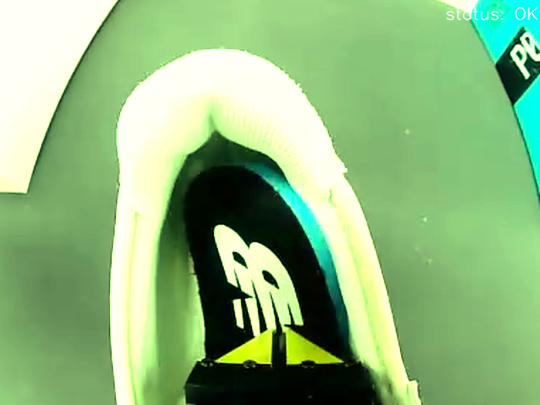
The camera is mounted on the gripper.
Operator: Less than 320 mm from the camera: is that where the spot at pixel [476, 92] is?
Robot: Yes
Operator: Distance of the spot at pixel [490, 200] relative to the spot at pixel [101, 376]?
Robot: 282 mm
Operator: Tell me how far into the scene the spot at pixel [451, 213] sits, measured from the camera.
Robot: 172 mm
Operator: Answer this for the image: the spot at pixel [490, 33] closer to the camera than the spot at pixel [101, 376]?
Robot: No
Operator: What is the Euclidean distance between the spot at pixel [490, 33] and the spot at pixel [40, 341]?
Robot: 491 mm
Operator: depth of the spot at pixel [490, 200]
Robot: 177 mm
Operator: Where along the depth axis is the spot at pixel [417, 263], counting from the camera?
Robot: 160 mm
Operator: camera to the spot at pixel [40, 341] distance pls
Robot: 134 mm
